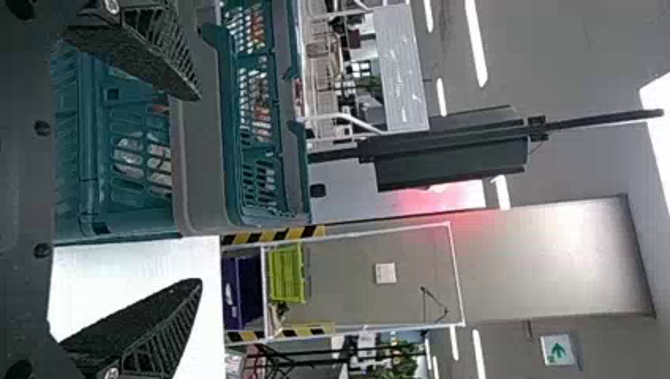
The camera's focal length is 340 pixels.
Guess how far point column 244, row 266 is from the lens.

approximately 2.037 m

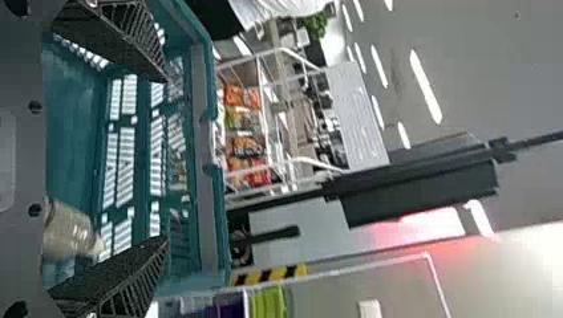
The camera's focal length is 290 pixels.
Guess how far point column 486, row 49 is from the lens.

approximately 2.718 m

